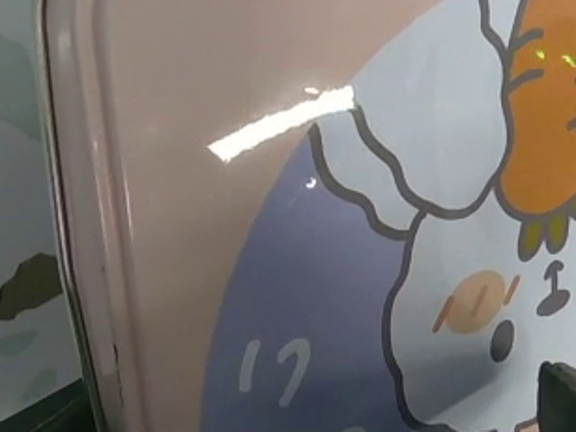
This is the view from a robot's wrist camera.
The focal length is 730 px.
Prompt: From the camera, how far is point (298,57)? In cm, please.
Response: around 10.9 cm

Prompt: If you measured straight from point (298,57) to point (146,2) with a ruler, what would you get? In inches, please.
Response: around 0.9 in

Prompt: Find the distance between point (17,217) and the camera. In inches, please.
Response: around 6.1 in

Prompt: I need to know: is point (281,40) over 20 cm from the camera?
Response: nope

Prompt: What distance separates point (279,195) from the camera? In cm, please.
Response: around 11.3 cm

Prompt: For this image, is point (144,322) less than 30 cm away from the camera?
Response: yep

